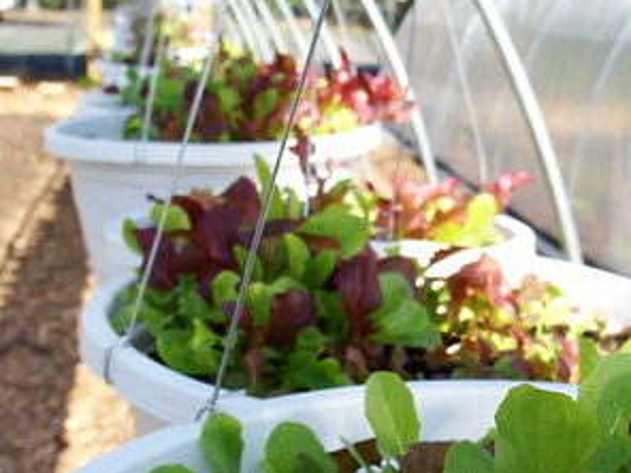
what is distance of the white planter pot near x=190, y=393 to the camera
A rough figure will do. Use a full sentence.
Answer: The camera sees the white planter pot near x=190, y=393 at a depth of 1.0 m.
How long is the white bucket near x=160, y=171 in reality? A rough figure will do. Use a full sentence.
Answer: A ruler laid along the white bucket near x=160, y=171 would read about 0.3 m.
Tell me the distance between the camera and the white bucket near x=160, y=171. A rough figure will do. Use a full sentence.
Answer: From the viewpoint of this photo, the white bucket near x=160, y=171 is 1.6 m away.
